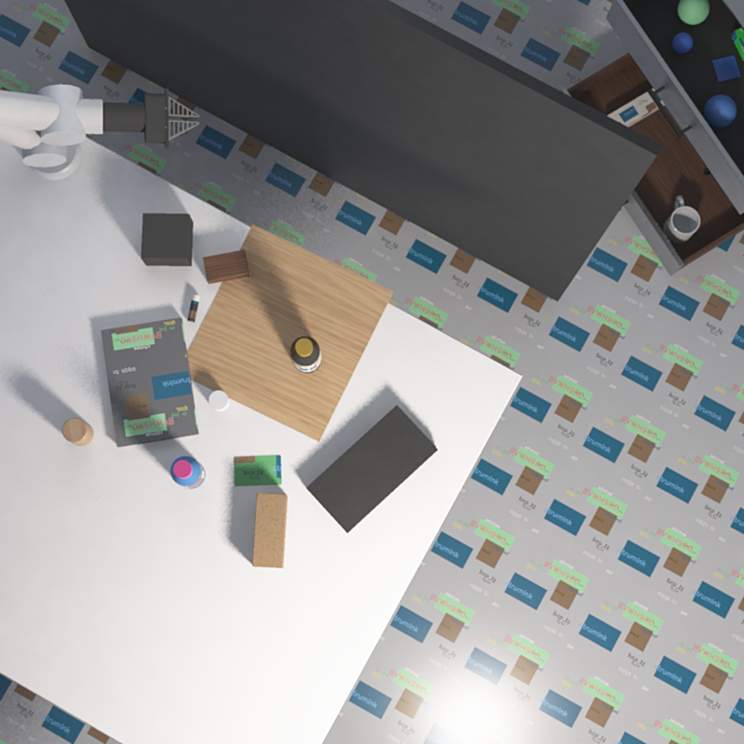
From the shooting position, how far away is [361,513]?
2.449 meters

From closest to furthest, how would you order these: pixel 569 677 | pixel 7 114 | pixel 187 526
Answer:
pixel 7 114 < pixel 187 526 < pixel 569 677

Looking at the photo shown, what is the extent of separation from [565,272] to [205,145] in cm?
96.1

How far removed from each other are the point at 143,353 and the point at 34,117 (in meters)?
0.456

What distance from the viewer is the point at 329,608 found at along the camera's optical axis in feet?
8.047

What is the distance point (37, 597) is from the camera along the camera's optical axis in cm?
245.3

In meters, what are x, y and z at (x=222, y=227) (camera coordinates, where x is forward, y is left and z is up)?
(2.559, 0.277, 0.269)

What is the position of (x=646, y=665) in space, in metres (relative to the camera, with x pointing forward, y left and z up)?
(3.215, -0.641, -0.684)

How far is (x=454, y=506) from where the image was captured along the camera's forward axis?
10.726ft

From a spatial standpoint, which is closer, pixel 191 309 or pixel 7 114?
pixel 7 114

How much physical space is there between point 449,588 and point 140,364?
3.563 feet

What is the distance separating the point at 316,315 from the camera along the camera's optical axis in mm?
2533

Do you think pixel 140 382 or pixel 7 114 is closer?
pixel 7 114

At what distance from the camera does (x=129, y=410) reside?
2490 millimetres

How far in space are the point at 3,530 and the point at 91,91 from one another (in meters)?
1.368

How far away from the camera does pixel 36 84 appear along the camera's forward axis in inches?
134.83

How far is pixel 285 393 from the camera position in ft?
8.237
